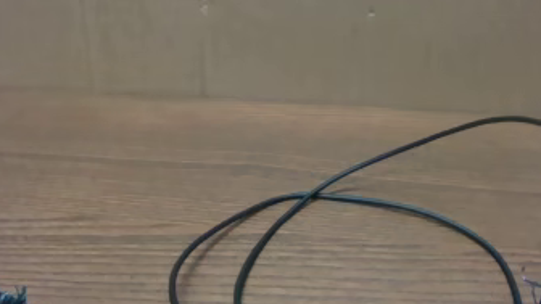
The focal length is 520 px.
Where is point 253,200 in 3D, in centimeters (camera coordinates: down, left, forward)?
(4.1, 1.4, 45.7)

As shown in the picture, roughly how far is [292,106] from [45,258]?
0.34 meters

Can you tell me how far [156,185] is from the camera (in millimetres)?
478

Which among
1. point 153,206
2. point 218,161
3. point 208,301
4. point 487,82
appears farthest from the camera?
point 487,82

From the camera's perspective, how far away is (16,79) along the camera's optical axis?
26.80 inches

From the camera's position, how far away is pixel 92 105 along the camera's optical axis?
2.089ft

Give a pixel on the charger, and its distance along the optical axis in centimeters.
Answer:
(311, 198), 45.8 centimeters

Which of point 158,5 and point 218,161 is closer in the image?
point 218,161

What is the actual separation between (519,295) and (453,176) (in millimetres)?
155

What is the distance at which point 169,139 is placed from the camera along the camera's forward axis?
0.56m

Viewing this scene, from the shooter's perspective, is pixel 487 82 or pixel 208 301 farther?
pixel 487 82

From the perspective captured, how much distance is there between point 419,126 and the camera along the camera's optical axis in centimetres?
58.6

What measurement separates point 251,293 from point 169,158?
203mm

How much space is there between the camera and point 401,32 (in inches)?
23.00

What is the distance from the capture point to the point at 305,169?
0.50 meters

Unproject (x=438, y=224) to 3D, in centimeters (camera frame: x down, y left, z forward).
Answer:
(5.9, -13.7, 42.7)

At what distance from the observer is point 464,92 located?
23.82 inches

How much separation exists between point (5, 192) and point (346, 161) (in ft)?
1.03
